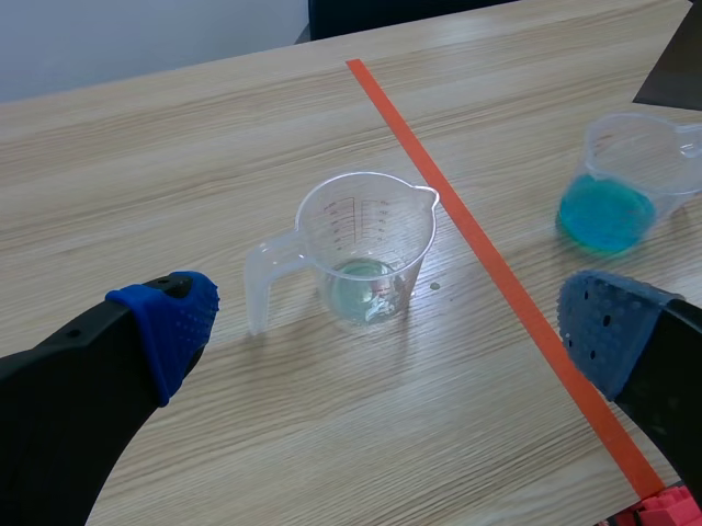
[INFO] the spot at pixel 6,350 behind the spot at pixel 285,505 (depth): 5.9 centimetres
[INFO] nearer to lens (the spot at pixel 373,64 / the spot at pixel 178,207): The spot at pixel 178,207
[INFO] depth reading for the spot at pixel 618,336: 9.0 centimetres
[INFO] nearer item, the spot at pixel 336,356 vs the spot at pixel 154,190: The spot at pixel 336,356
